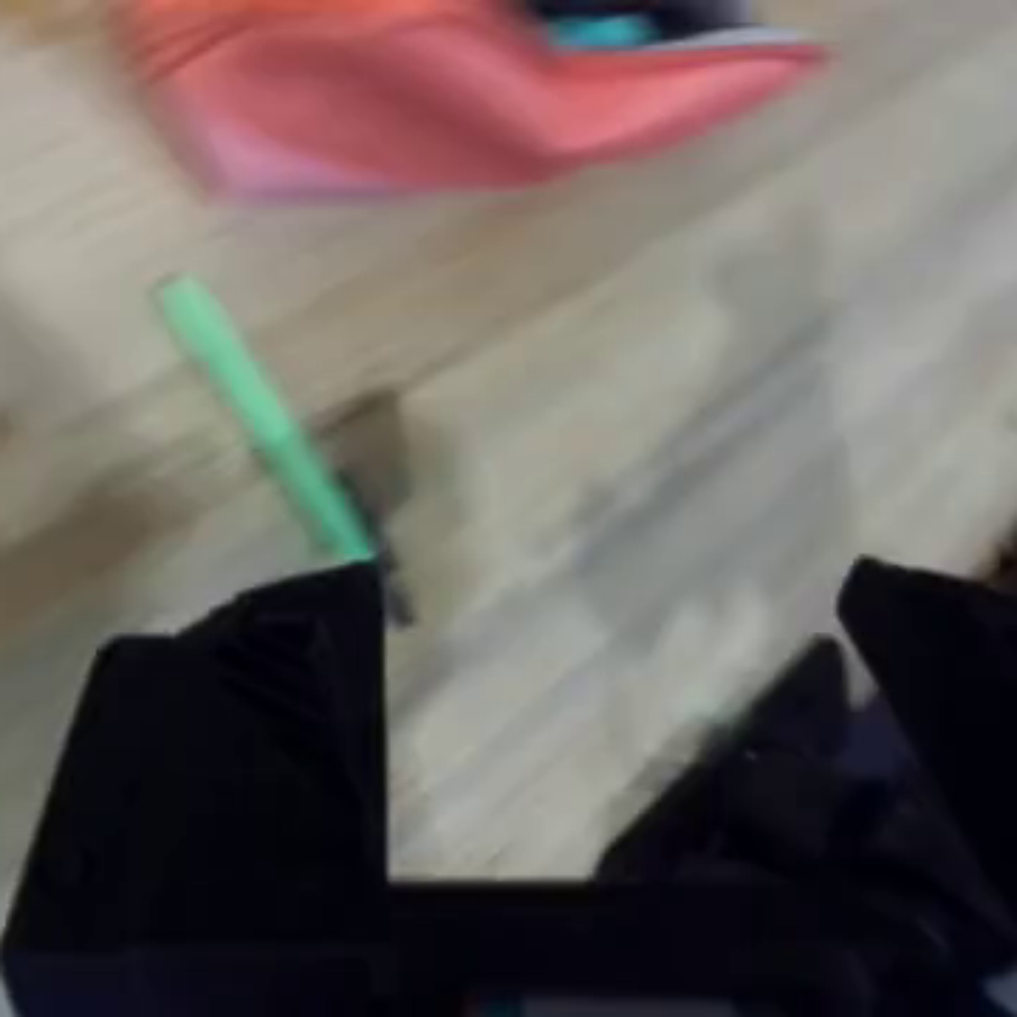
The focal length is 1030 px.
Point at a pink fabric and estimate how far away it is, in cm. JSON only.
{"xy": [419, 83], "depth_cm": 26.1}
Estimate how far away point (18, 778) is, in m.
0.295
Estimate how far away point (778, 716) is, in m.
0.533
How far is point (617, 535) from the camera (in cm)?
44.6
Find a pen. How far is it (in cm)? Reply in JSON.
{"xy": [258, 405], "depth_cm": 31.8}
